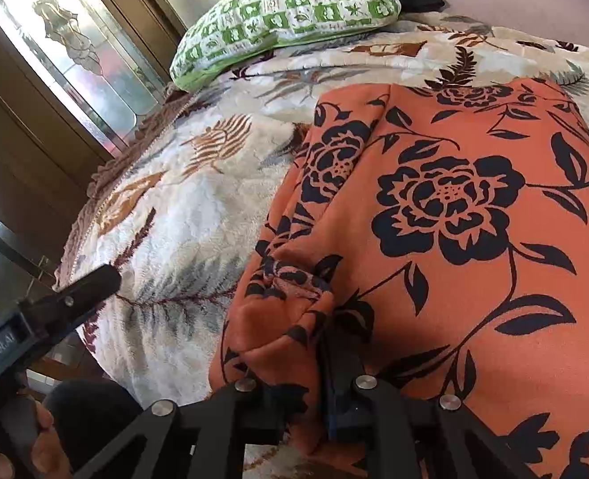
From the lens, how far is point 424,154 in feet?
0.444

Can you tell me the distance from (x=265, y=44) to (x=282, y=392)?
1.897 ft

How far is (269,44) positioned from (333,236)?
1.690ft

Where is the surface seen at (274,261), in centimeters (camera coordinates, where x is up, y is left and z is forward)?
(-1.0, 0.9, 12.5)

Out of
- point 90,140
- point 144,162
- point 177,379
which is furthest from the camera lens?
point 90,140

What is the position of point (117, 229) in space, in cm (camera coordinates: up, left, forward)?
(1.8, 25.2, 32.9)

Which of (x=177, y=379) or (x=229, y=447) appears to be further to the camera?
(x=177, y=379)

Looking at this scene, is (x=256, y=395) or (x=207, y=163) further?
(x=207, y=163)

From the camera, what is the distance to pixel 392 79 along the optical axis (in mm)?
297

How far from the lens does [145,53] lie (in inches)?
29.94

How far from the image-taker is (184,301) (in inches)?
7.94

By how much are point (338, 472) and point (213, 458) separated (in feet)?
0.354

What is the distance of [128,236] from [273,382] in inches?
12.49

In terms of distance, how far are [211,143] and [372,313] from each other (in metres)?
0.337

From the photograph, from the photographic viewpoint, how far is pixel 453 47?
0.287 meters

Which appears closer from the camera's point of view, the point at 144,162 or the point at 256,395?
the point at 256,395

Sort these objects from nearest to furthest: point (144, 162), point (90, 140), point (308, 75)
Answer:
point (308, 75) → point (144, 162) → point (90, 140)

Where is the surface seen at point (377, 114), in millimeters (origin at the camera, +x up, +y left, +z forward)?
(85, -55, 165)

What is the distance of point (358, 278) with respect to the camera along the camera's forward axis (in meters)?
0.113

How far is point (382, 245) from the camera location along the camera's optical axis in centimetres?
11.7

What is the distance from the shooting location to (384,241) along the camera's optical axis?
0.118 m

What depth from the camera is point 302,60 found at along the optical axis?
0.387 meters

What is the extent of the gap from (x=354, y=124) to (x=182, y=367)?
0.209 metres
